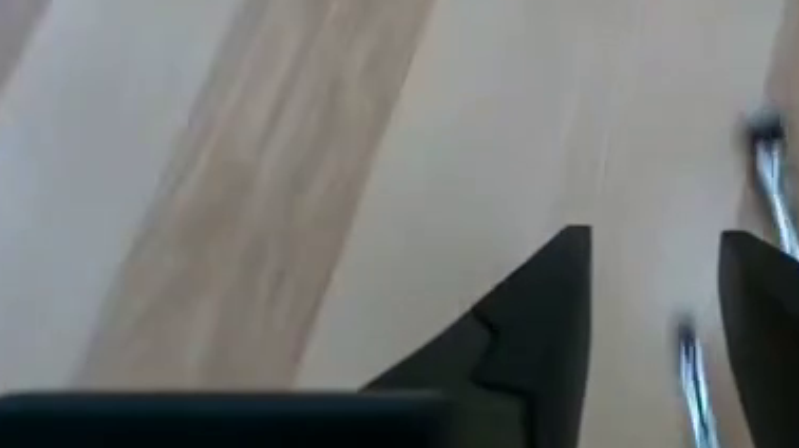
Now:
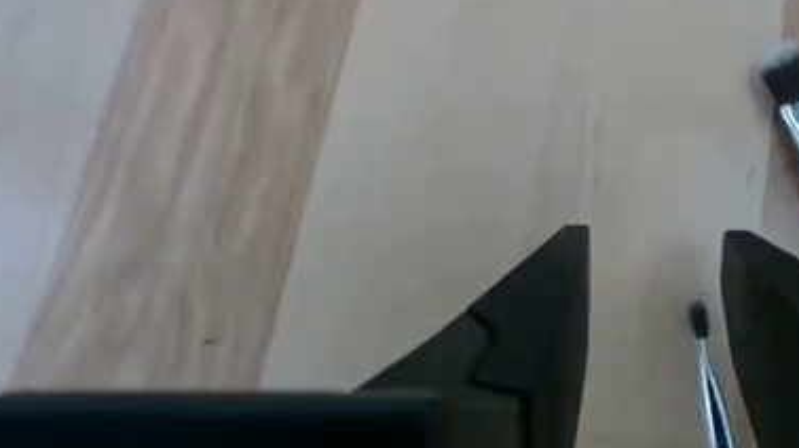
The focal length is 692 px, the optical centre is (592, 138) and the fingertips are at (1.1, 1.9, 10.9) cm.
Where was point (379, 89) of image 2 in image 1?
[434, 102]
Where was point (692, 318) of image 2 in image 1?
[680, 331]
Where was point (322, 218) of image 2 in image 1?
[374, 212]
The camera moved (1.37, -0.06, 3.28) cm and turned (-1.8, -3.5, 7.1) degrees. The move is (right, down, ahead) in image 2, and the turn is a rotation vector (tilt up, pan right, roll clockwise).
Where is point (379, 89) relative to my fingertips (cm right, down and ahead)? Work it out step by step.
Same point in image 1: (434, 102)
Lens distortion: small
Without the rotation = (434, 102) rotated by (1.8, 3.5, -7.1) degrees = (473, 98)
Shift in x = 473 - 379 = 94 px
Pixels from centre = 473 - 592 = -119 px
Depth = (focal length · move right - pixels from centre · move ahead) / shift = (692 · 1.37 - (-119) · 3.28) / 94 = (948.04 - (-390.32)) / 94 = 1338.36 / 94 = 14.2 cm
Right of the camera = (x - centre x) · depth / focal length = (379 - 592) · 14.2 / 692 = -4.4 cm
Down from the camera = (y - centre y) · depth / focal length = (89 - 138) · 14.2 / 692 = -1.0 cm
Offset = (right, down, depth) - fingertips = (-4.4, -1.0, 14.2) - (1.1, 1.9, 10.9) = (-5.5, -2.9, 3.3) cm
Between the fingers? no
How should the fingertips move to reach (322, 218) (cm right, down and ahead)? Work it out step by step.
Same point in image 1: (374, 212)
Lens distortion: small
Without the rotation = (374, 212) rotated by (1.8, 3.5, -7.1) degrees = (429, 212)
Shift in x = 429 - 322 = 107 px
Pixels from centre = 429 - 592 = -163 px
Depth = (focal length · move right - pixels from centre · move ahead) / shift = (692 · 1.37 - (-163) · 3.28) / 107 = (948.04 - (-534.64)) / 107 = 1482.68 / 107 = 13.9 cm
Right of the camera = (x - centre x) · depth / focal length = (322 - 592) · 13.9 / 692 = -5.4 cm
Down from the camera = (y - centre y) · depth / focal length = (218 - 138) · 13.9 / 692 = 1.6 cm
Offset = (right, down, depth) - fingertips = (-5.4, 1.6, 13.9) - (1.1, 1.9, 10.9) = (-6.5, -0.3, 3.0) cm
Between the fingers? no
